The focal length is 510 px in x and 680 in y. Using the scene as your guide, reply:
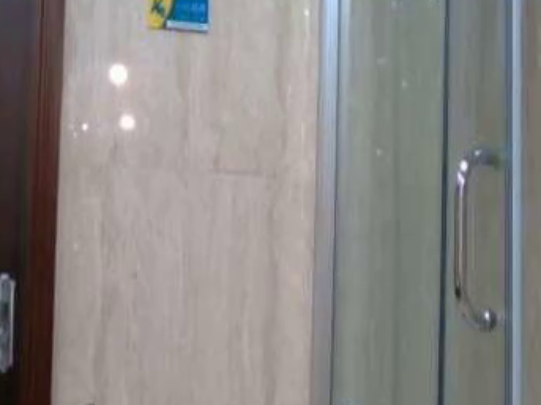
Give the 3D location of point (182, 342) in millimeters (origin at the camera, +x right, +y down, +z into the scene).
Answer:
(-179, 213, 1003)

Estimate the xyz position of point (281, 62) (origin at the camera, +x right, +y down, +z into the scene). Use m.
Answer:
(0.019, -0.220, 1.107)

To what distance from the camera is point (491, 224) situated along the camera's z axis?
2.215ft

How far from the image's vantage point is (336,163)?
1.086m

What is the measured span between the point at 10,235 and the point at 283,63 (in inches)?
25.35

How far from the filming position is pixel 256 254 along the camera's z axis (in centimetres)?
106.1

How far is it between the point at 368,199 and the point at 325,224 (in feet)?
0.302

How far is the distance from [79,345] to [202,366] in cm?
24.8

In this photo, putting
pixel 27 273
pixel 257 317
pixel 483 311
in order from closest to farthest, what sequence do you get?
pixel 483 311 < pixel 27 273 < pixel 257 317

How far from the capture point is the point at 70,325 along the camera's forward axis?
3.097 ft

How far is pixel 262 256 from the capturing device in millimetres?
1065

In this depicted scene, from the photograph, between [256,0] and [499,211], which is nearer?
[499,211]

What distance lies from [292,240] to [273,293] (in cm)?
9.4

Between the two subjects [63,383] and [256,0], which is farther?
[256,0]

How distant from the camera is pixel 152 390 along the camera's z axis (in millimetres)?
977

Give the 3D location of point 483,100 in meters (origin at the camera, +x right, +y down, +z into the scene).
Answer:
(0.265, -0.095, 0.700)

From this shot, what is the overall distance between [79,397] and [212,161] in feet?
1.457

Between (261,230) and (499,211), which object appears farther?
(261,230)

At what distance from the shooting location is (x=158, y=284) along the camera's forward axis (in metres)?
0.999

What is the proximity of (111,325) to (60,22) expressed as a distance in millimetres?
458

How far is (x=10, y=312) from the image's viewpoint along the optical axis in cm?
99.4

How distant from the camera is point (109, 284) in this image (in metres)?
0.972

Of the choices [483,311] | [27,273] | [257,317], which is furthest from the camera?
[257,317]
